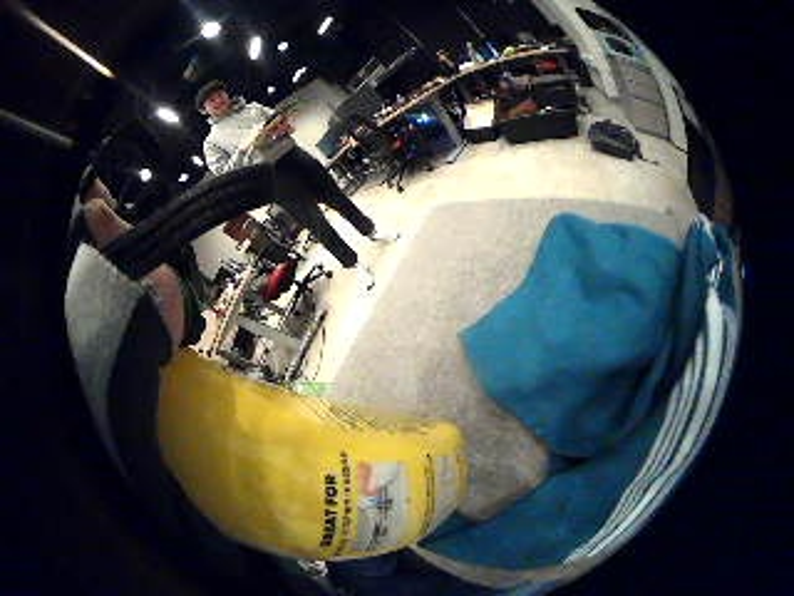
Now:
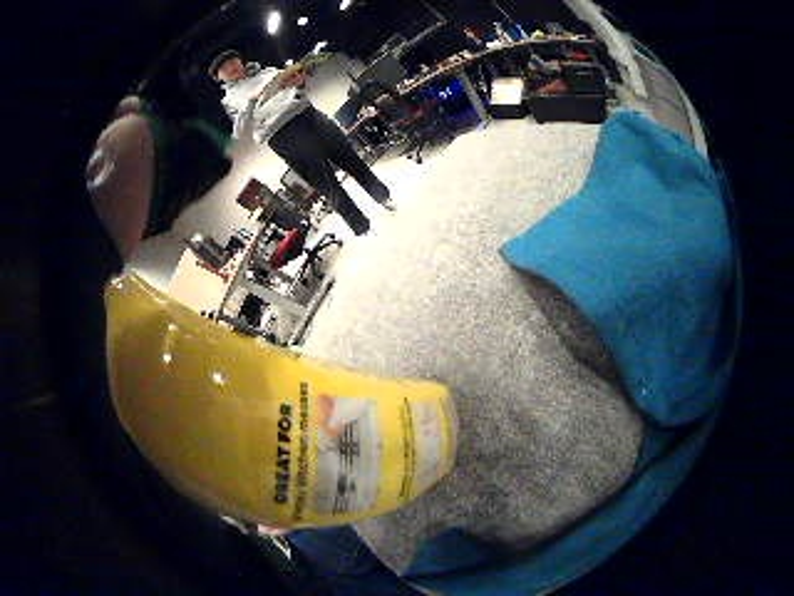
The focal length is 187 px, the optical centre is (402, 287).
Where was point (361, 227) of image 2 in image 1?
[349, 260]
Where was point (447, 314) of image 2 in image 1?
[426, 377]
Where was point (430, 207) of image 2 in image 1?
[412, 288]
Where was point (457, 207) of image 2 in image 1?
[431, 292]
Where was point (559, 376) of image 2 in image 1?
[486, 415]
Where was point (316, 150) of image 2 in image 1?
[301, 189]
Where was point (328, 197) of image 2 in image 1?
[316, 231]
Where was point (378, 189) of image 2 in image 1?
[363, 223]
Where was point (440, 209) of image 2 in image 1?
[419, 292]
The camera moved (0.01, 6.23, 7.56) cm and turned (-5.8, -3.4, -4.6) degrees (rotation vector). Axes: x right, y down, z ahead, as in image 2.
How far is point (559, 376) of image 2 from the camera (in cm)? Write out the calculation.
Match in image 1: (486, 415)
Lens distortion: too large to triangulate
Depth by eye ≈ 6.3 cm
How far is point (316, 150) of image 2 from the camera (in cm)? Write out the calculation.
Match in image 1: (301, 189)
Lens distortion: too large to triangulate
Depth by eye ≈ 91.3 cm
